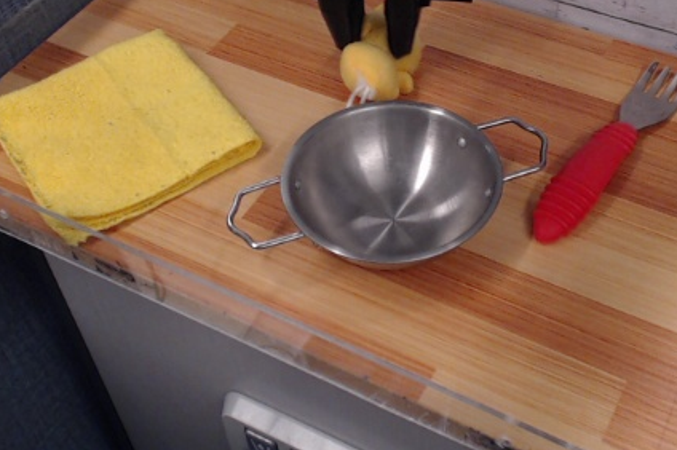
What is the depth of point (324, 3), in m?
0.48
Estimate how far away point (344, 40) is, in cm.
50.4
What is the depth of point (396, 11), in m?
0.48
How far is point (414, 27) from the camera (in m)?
0.49
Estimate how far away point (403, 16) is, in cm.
48.1
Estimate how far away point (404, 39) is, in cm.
49.4
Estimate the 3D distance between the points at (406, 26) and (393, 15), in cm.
0.9
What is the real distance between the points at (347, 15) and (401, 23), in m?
0.03
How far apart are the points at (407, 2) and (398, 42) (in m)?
0.03
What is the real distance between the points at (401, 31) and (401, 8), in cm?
1.6
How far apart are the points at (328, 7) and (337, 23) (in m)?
0.01
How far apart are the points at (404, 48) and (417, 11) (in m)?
0.03
